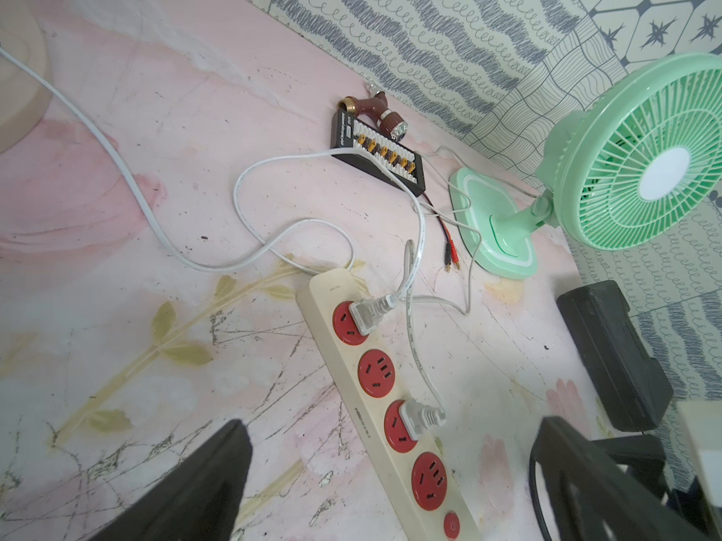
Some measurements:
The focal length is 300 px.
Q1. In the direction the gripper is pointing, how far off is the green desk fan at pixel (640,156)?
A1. Still 28.7 cm.

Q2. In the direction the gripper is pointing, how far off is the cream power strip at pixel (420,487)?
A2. Still 7.6 cm.

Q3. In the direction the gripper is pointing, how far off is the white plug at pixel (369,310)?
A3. Still 14.3 cm.

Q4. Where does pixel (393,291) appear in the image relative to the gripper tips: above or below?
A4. Pixel (393,291) appears above the gripper tips in the image.

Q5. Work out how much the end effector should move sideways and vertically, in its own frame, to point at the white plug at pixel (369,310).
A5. Shift 2.1 cm to the left and 5.7 cm down.

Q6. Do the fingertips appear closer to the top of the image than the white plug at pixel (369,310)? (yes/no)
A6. No.

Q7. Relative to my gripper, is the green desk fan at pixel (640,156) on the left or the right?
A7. Confirmed: right.

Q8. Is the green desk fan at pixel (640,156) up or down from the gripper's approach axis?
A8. It's up.

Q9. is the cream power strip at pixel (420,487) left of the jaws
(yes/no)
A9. no

